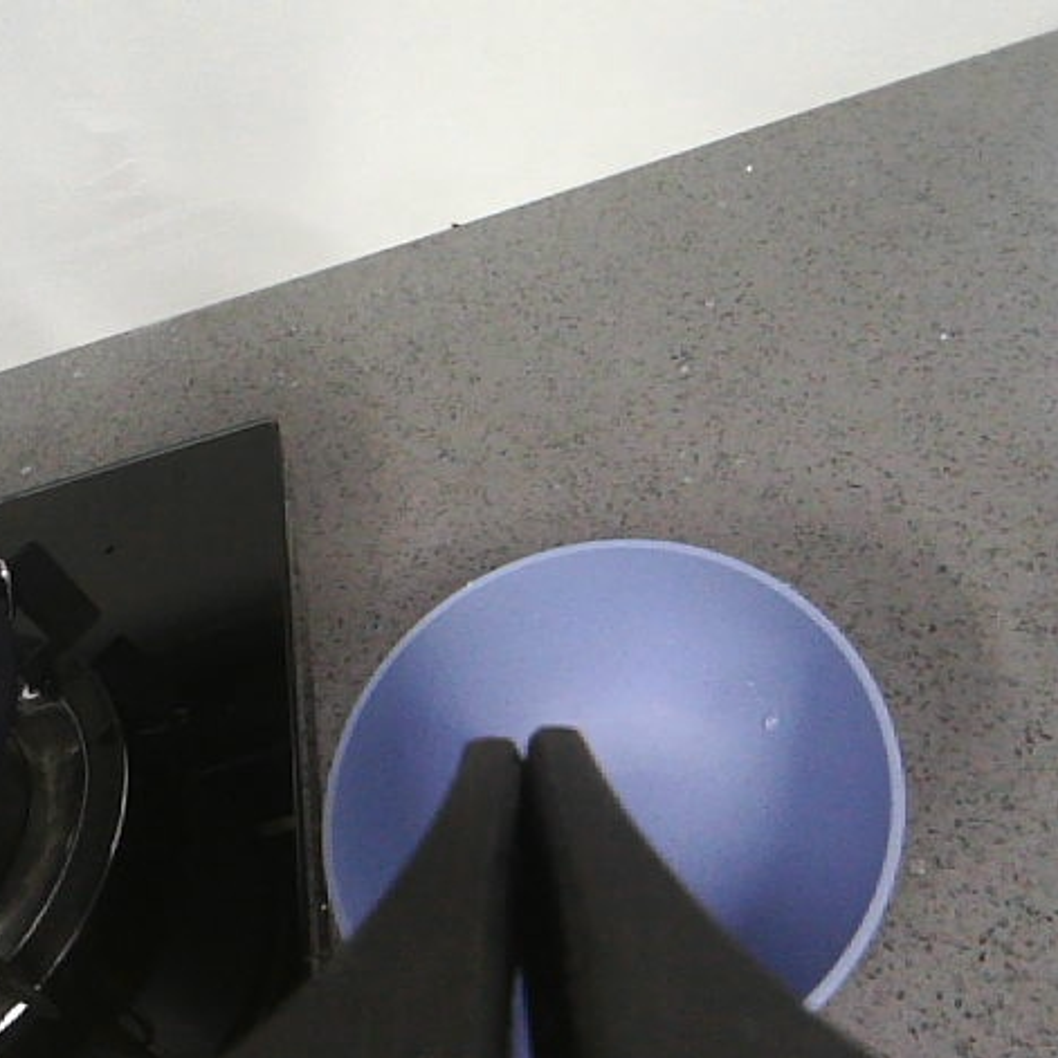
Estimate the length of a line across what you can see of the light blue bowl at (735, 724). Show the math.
Real size ≈ 15.2 cm
Edges: (353, 713), (903, 801)
Size in the image = √((903 − 353)² + (801 − 713)²) = 557 px
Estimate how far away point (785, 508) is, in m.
0.410
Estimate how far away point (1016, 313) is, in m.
0.445
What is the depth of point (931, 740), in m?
0.344
